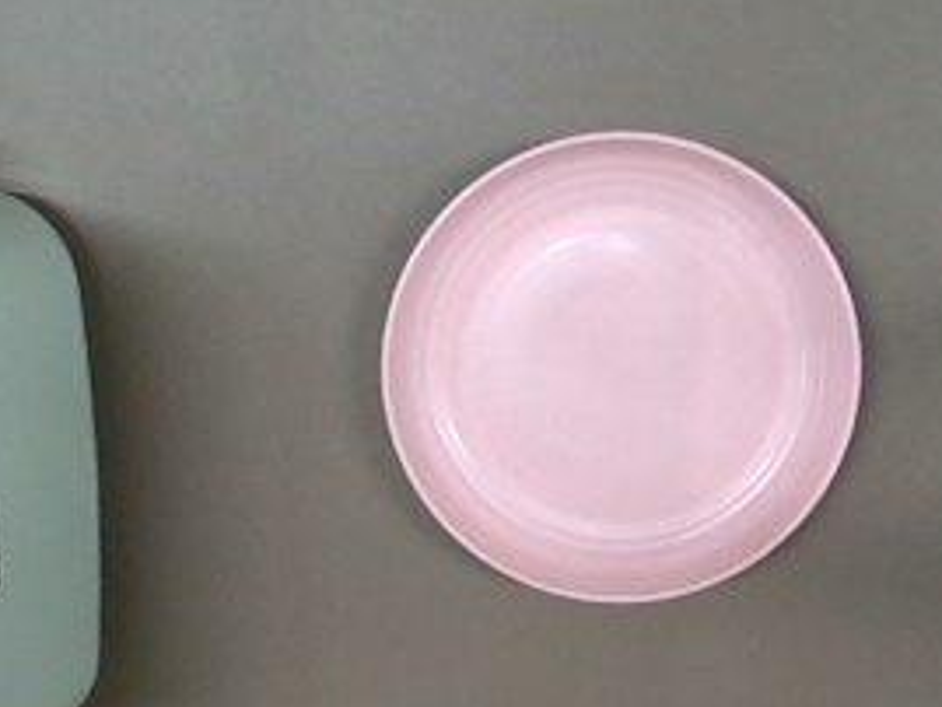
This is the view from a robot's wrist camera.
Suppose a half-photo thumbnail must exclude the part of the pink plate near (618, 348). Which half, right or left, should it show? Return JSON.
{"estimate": "left"}
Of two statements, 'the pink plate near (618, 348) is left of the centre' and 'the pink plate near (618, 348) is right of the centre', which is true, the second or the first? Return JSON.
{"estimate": "the second"}
